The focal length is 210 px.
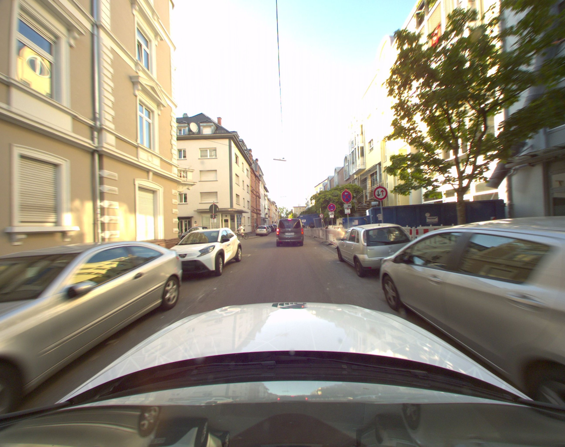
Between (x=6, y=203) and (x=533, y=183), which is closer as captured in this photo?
(x=6, y=203)

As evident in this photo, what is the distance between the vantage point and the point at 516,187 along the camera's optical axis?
9302 mm

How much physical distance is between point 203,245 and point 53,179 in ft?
15.3

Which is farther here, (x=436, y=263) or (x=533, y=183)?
(x=533, y=183)

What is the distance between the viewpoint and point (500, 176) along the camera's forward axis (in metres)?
9.09

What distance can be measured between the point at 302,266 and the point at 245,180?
95.2 ft

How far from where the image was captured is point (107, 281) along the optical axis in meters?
2.71

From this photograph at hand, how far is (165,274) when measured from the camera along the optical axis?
390cm

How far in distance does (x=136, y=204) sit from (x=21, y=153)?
12.4ft

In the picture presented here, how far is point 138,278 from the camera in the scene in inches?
127

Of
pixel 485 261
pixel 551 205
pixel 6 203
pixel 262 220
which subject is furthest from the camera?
pixel 262 220

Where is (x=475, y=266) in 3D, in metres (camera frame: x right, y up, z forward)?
(1.95, -0.45, 2.18)

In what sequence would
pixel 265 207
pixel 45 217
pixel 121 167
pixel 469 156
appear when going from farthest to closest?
pixel 265 207 → pixel 121 167 → pixel 469 156 → pixel 45 217

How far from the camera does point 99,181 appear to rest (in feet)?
24.3

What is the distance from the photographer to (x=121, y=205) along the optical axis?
8.17m

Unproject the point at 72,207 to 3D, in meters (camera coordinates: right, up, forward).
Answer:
(-6.62, 0.44, 6.53)

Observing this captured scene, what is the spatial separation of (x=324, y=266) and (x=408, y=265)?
4490 millimetres

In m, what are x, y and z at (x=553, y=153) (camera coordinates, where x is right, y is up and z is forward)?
(8.89, 2.25, 7.04)

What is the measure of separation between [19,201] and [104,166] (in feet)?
8.86

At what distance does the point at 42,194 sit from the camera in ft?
19.3

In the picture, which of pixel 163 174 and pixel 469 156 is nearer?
pixel 469 156

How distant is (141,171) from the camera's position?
9373 millimetres

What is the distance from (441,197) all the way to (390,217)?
7.19 ft
